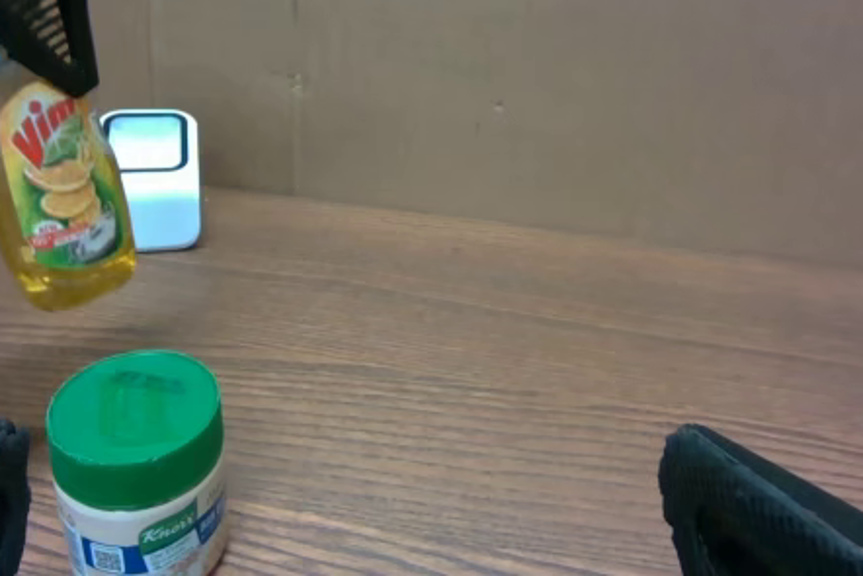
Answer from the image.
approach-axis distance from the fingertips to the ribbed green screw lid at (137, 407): 12 cm
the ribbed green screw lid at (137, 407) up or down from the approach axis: down
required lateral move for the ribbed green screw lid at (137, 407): left
